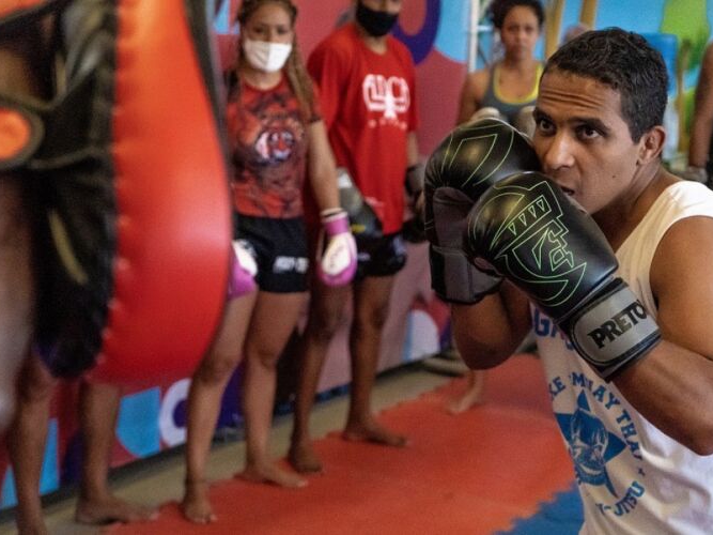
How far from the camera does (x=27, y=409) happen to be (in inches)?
92.2

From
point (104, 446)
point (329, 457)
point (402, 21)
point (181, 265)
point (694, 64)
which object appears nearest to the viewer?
point (181, 265)

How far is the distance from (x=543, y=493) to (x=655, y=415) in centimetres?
173

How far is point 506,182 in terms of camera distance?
1.27 metres

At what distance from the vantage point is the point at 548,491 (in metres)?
2.84

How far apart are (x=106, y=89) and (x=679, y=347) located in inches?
33.1

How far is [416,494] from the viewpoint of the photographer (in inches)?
111

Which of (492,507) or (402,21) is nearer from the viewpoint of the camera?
(492,507)

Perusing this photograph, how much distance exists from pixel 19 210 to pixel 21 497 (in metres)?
1.92

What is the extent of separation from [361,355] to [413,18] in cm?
150

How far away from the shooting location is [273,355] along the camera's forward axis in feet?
9.39

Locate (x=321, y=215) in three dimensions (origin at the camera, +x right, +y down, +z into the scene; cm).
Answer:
(-11, -17, 290)

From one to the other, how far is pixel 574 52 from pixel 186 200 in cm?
91

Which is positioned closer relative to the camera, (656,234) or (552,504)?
(656,234)

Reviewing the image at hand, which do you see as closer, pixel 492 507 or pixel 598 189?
pixel 598 189

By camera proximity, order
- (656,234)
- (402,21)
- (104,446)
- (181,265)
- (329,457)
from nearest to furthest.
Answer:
(181,265) < (656,234) < (104,446) < (329,457) < (402,21)

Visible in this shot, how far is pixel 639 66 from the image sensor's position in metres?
1.35

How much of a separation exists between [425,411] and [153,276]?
309 centimetres

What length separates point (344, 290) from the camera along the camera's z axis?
307cm

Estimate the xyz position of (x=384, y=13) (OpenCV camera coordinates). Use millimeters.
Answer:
(94, -859, 3076)

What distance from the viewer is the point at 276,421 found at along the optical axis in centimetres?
354

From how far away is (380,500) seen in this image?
2.78 m

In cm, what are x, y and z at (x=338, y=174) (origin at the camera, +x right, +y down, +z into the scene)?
(-6, -30, 296)
